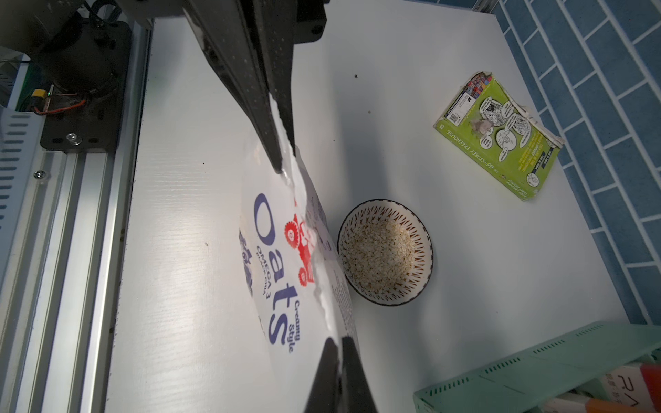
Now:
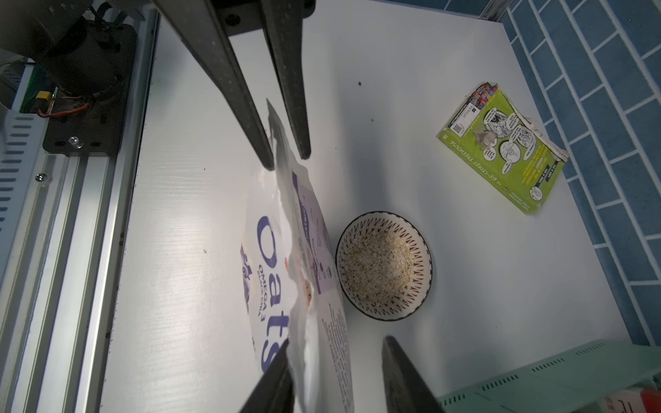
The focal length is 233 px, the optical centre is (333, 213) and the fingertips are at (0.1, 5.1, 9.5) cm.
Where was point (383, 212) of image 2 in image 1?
[383, 200]
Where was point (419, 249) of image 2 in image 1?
[419, 235]
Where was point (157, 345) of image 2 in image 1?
[161, 338]
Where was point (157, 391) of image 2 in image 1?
[162, 384]
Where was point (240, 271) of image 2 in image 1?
[241, 257]
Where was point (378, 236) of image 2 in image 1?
[378, 225]
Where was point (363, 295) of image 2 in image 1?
[365, 282]
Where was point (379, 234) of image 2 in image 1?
[379, 223]
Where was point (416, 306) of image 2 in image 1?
[418, 291]
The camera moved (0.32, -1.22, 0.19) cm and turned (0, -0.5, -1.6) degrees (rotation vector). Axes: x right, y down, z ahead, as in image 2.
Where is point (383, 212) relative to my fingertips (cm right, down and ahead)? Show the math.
Match in image 1: (383, 200)
Lens distortion: small, but non-square pixels can throw off triangulation
Depth by eye ≈ 28.5 cm
Right of the camera = (x - centre x) * depth / focal length = (383 - 333) * 28.5 / 233 = 6.1 cm
Down from the camera = (y - centre y) * depth / focal length = (212 - 213) * 28.5 / 233 = -0.1 cm
From the fingertips = (right, down, depth) - fingertips = (6.1, -0.1, 28.5) - (0.1, 5.1, 9.5) = (6.0, -5.2, 19.0) cm
Would the fingertips close on that exact spot? no
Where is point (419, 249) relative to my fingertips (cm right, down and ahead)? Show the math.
Match in image 1: (419, 235)
Lens distortion: small, but non-square pixels can throw off triangulation
Depth by eye ≈ 29.2 cm
Right of the camera ≈ 10.8 cm
Down from the camera ≈ 4.1 cm
From the fingertips = (right, down, depth) - fingertips = (10.8, 4.1, 29.2) - (0.1, 5.1, 9.5) = (10.7, -1.0, 19.7) cm
Would the fingertips close on that exact spot? no
